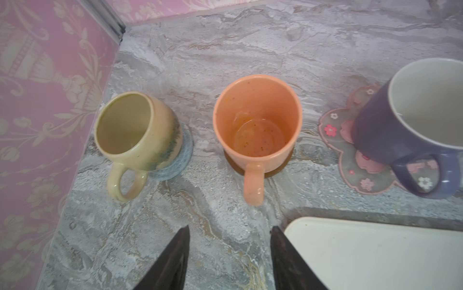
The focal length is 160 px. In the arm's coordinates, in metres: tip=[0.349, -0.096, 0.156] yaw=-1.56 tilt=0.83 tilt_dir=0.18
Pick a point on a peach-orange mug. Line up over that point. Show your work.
Peach-orange mug: at (257, 120)
Where the gripper would land: (246, 218)
Gap right in the picture ~ 0.024 m
Gap up in the picture ~ 0.131 m
Picture right, in the arm's axes = (cos(yaw), sin(yaw)) = (cos(-1.56), sin(-1.56)) = (0.011, -1.000)
Picture up, in the arm's axes = (-sin(yaw), cos(yaw)) = (1.000, 0.011)
Move = gap right * picture right + gap up * picture up = 0.024 * (0.011, -1.000) + 0.131 * (1.000, 0.011) = (0.131, -0.023) m
New position = tip + move = (0.349, -0.096) + (0.131, -0.023) = (0.480, -0.119) m
Length of the move = sqrt(0.131**2 + (-0.023)**2) = 0.133 m
Lined up before moving (within 0.02 m)? 0.133 >= 0.02, so no
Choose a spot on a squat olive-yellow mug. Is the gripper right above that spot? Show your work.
Squat olive-yellow mug: at (135, 130)
Where the gripper would land: (246, 218)
Gap right in the picture ~ -0.169 m
Gap up in the picture ~ 0.121 m
Picture right, in the arm's axes = (cos(yaw), sin(yaw)) = (cos(-1.56), sin(-1.56)) = (0.011, -1.000)
Picture up, in the arm's axes = (-sin(yaw), cos(yaw)) = (1.000, 0.011)
Move = gap right * picture right + gap up * picture up = -0.169 * (0.011, -1.000) + 0.121 * (1.000, 0.011) = (0.119, 0.170) m
New position = tip + move = (0.349, -0.096) + (0.119, 0.170) = (0.468, 0.074) m
Length of the move = sqrt(0.119**2 + 0.170**2) = 0.208 m
Lined up (within 0.02 m)? 0.208 >= 0.02, so no
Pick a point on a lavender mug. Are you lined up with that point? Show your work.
Lavender mug: at (400, 130)
Where the gripper would land: (246, 218)
Gap right in the picture ~ 0.155 m
Gap up in the picture ~ 0.076 m
Picture right, in the arm's axes = (cos(yaw), sin(yaw)) = (cos(-1.56), sin(-1.56)) = (0.011, -1.000)
Picture up, in the arm's axes = (-sin(yaw), cos(yaw)) = (1.000, 0.011)
Move = gap right * picture right + gap up * picture up = 0.155 * (0.011, -1.000) + 0.076 * (1.000, 0.011) = (0.078, -0.154) m
New position = tip + move = (0.349, -0.096) + (0.078, -0.154) = (0.427, -0.250) m
Length of the move = sqrt(0.078**2 + (-0.154)**2) = 0.173 m
Lined up (within 0.02 m)? 0.173 >= 0.02, so no
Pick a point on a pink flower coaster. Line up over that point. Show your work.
Pink flower coaster: at (356, 165)
Where the gripper would land: (246, 218)
Gap right in the picture ~ 0.153 m
Gap up in the picture ~ 0.062 m
Picture right, in the arm's axes = (cos(yaw), sin(yaw)) = (cos(-1.56), sin(-1.56)) = (0.011, -1.000)
Picture up, in the arm's axes = (-sin(yaw), cos(yaw)) = (1.000, 0.011)
Move = gap right * picture right + gap up * picture up = 0.153 * (0.011, -1.000) + 0.062 * (1.000, 0.011) = (0.064, -0.152) m
New position = tip + move = (0.349, -0.096) + (0.064, -0.152) = (0.413, -0.248) m
Length of the move = sqrt(0.064**2 + (-0.152)**2) = 0.165 m
Lined up before moving (within 0.02 m)? 0.165 >= 0.02, so no
